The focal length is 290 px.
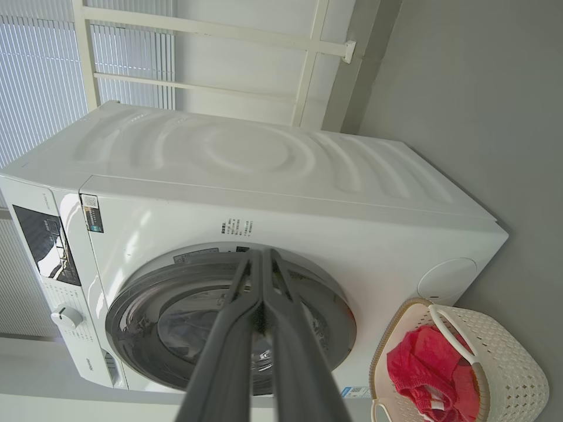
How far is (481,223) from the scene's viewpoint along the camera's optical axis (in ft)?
1.823

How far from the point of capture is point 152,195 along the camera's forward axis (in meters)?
0.454

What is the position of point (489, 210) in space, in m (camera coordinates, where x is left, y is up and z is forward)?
(-0.422, -0.001, 0.626)

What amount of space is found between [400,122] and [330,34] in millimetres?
575

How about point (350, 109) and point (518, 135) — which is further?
point (350, 109)

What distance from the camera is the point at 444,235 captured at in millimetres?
524

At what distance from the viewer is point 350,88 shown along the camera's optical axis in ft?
4.073

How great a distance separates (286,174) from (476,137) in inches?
17.35

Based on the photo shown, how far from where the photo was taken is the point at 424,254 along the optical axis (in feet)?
1.784

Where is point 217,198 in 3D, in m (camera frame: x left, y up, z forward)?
(0.108, 0.020, 0.475)

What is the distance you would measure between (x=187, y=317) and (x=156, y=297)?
9.7 cm

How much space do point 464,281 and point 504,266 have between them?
0.073 metres

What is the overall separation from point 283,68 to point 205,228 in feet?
3.576

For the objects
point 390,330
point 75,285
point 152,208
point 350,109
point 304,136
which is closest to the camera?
point 152,208

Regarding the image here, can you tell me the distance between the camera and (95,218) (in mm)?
452

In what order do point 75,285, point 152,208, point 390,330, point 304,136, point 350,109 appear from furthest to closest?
1. point 350,109
2. point 304,136
3. point 390,330
4. point 75,285
5. point 152,208

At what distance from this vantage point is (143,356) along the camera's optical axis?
1.798 feet

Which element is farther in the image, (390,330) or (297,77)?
(297,77)

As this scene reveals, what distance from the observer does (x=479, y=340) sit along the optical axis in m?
0.454

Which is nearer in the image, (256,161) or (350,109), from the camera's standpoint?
(256,161)

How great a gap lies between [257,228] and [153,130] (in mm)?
417

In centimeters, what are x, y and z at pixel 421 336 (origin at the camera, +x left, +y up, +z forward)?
(-26.9, -24.4, 56.5)

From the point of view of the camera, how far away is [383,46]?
1159 mm
